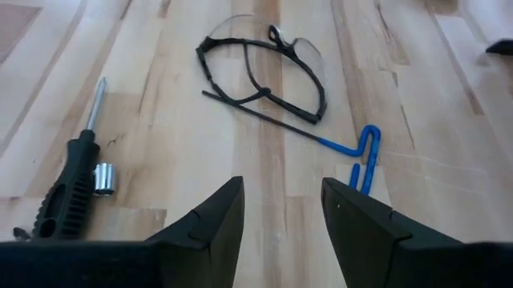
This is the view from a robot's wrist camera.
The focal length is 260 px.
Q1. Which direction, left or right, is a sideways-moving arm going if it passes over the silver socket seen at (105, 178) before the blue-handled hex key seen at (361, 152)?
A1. right

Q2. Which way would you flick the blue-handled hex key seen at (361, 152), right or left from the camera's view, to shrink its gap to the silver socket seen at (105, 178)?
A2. left

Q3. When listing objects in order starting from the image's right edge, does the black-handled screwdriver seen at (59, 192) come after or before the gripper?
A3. after

